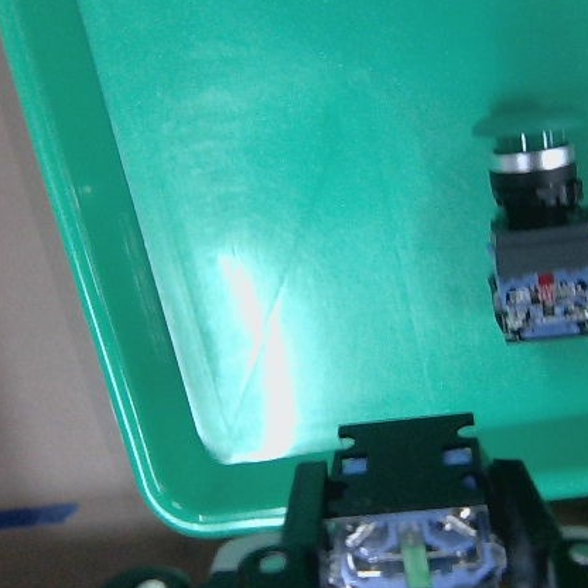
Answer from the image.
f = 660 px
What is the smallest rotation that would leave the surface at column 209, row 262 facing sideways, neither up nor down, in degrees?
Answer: About 89 degrees.
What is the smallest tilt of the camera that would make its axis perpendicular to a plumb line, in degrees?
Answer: About 69 degrees.
